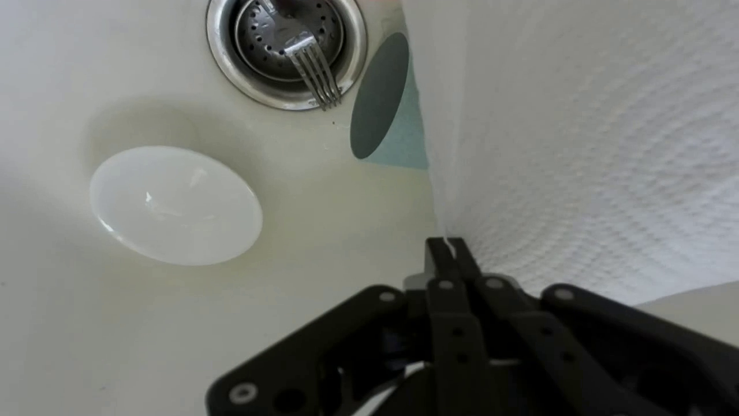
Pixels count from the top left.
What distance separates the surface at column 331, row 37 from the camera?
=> 12.3 inches
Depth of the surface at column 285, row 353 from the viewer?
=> 3.7 inches
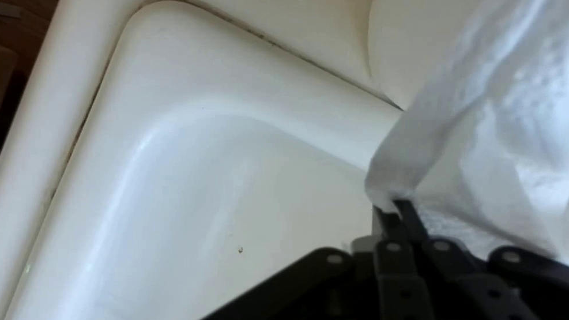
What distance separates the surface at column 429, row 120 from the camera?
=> 6.2 inches
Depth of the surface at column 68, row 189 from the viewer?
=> 11.0 inches
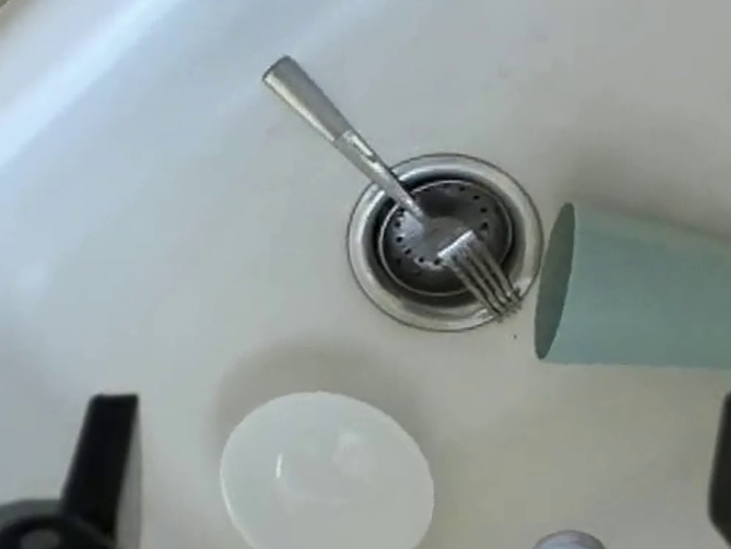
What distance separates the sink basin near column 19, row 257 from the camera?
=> 25.8 inches
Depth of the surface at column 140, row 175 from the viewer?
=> 25.1 inches
